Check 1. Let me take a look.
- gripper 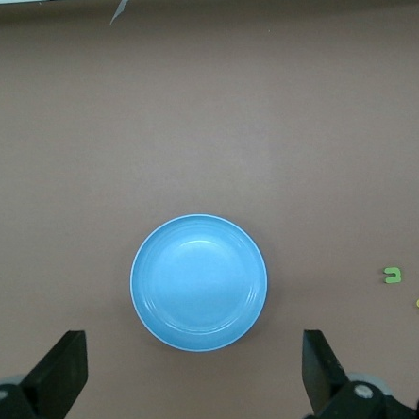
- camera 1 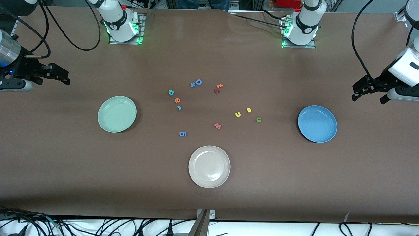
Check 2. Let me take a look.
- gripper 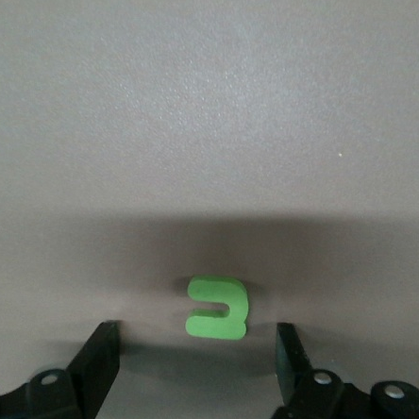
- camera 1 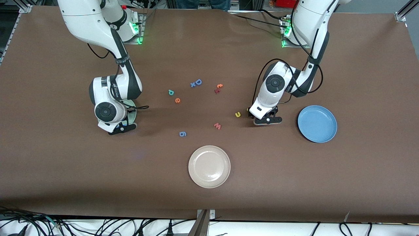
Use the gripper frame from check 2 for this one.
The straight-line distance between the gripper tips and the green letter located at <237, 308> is 33 millimeters.
